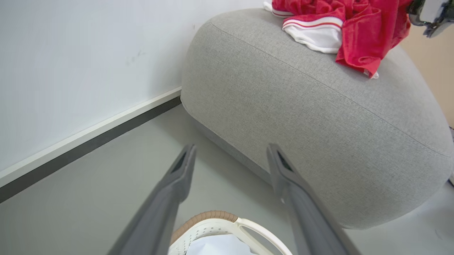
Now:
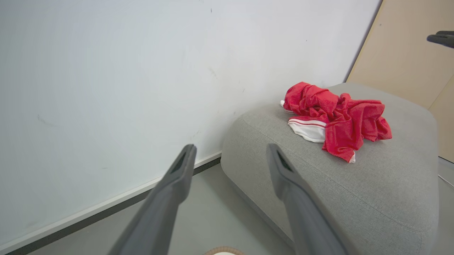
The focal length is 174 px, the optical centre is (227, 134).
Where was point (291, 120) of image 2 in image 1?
[287, 22]
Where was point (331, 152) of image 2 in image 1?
[351, 64]
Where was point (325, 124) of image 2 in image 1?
[342, 23]
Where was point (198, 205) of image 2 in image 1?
[156, 161]
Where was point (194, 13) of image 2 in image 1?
out of view
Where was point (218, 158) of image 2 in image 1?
[178, 97]
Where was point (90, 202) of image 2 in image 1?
out of view
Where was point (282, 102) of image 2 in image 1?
[267, 3]
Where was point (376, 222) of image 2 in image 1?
[408, 151]
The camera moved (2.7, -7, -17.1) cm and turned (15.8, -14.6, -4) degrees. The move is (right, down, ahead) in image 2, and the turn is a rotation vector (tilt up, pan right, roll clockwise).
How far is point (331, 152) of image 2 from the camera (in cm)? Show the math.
In image 1: (351, 64)
Lens distortion: small
With the camera's turn undone = (351, 64) rotated by (-15.8, 14.6, 4) degrees = (425, 117)
Disparity in x = 425 - 331 = 94 px
Pixels from centre = 425 - 227 = 198 px
Depth = (focal length × move right - pixels from centre × move ahead) / disparity = (174 × 2.7 - 198 × (-17.1)) / 94 = (469.8 - (-3385.8)) / 94 = 3855.6 / 94 = 41.0 cm
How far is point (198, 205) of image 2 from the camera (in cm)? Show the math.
In image 1: (156, 161)
Lens distortion: small
With the camera's turn undone = (156, 161) rotated by (-15.8, 14.6, 4) degrees = (197, 206)
Disparity in x = 197 - 198 = -1 px, too small to triangulate
Estimated depth ≈ 63.2 cm
